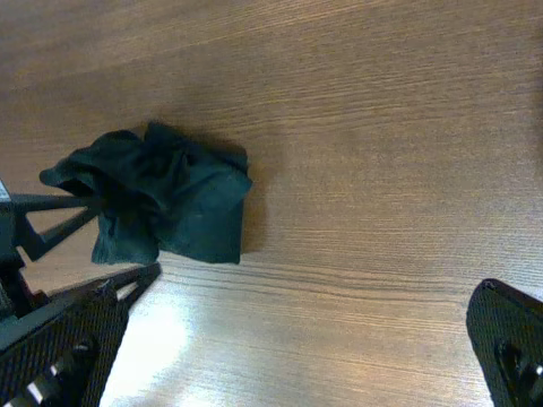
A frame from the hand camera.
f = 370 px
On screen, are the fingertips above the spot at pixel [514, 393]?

yes

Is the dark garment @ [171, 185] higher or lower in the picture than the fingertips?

higher

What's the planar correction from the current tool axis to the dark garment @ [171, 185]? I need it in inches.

left 5.0, down 2.6

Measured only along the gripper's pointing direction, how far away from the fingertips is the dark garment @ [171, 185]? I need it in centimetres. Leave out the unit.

26.8

